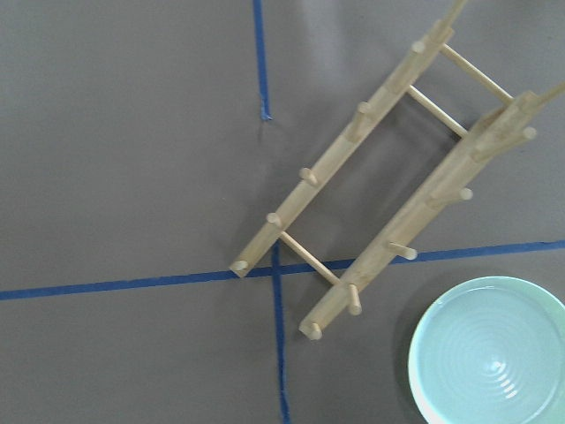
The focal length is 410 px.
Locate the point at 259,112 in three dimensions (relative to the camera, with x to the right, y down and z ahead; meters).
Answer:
(-0.026, -0.116, 0.472)

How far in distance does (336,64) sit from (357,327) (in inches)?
11.78

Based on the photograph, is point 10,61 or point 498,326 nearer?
point 498,326

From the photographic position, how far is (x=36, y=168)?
1.559ft

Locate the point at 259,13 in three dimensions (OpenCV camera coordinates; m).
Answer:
(-0.026, -0.235, 0.481)

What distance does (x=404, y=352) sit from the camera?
1.474ft

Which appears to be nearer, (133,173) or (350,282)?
(350,282)

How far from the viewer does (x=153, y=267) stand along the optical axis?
0.464 metres

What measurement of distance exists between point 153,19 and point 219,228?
0.260 meters

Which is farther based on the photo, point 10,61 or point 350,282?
point 10,61

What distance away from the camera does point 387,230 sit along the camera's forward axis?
1.398 ft

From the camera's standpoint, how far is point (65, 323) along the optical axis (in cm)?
46.2

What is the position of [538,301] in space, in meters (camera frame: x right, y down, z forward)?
(0.272, 0.093, 0.434)

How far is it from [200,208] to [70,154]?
166mm

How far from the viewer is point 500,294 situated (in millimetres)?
439

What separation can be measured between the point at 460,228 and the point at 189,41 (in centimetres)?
37.8

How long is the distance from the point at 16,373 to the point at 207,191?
0.298 metres

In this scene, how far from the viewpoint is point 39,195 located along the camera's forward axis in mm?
473

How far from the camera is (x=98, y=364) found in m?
0.458

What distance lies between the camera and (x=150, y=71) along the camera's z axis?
18.91 inches

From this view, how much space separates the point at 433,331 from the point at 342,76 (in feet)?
0.989
